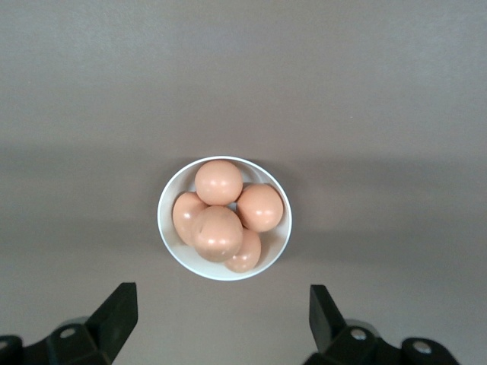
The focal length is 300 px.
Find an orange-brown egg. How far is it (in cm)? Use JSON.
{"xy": [259, 203], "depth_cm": 25.1}
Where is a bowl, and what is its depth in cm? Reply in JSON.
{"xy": [275, 239], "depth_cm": 27.3}
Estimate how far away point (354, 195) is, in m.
0.29
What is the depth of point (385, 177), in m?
0.29
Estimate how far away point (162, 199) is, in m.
0.26
